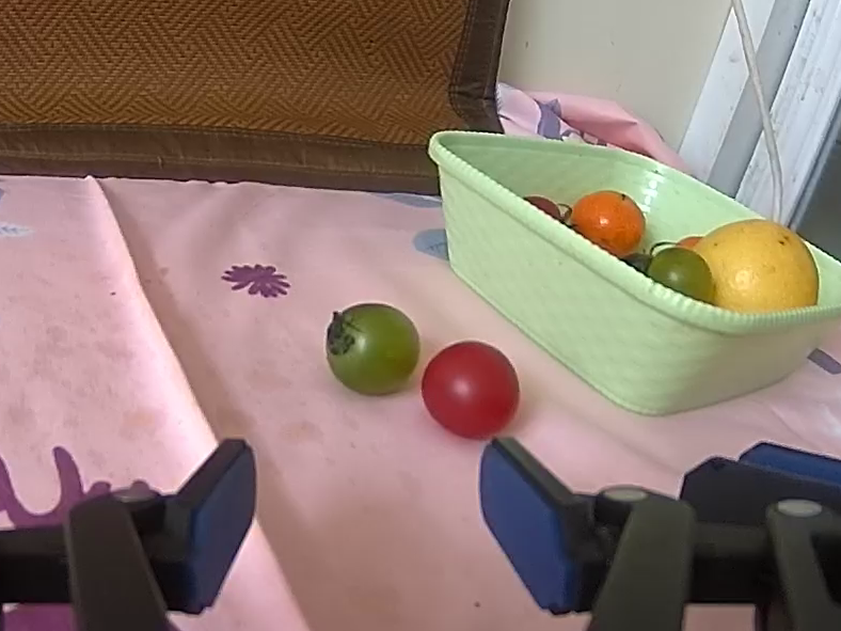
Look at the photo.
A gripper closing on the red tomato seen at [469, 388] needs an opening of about 30 millimeters.
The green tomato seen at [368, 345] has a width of 28 millimeters.
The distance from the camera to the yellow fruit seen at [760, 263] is 296 millimeters.
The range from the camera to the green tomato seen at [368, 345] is 238 millimeters.
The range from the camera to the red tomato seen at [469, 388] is 232 millimeters.
